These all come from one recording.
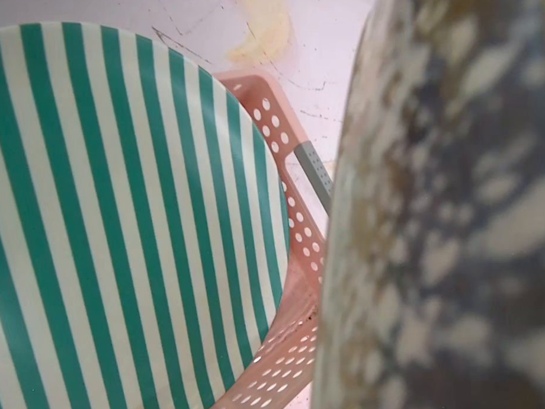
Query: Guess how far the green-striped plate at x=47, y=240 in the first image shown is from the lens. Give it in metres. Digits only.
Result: 0.248
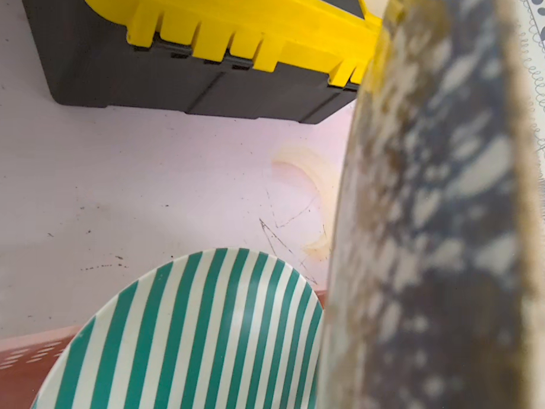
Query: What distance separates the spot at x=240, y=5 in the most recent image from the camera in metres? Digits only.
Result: 0.300
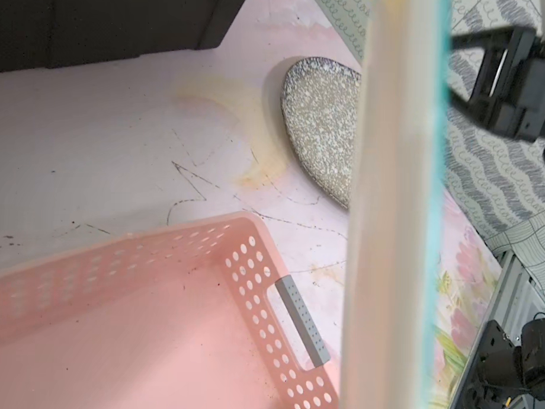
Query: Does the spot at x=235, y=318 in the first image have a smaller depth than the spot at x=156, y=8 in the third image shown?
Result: yes
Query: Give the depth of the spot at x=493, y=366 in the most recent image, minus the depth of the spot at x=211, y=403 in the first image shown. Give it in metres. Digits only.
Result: 0.190
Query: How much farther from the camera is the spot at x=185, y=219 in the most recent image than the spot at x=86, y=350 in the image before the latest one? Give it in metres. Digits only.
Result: 0.183
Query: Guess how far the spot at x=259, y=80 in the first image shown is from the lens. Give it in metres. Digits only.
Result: 0.331
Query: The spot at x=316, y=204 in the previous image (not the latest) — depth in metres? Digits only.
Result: 0.521
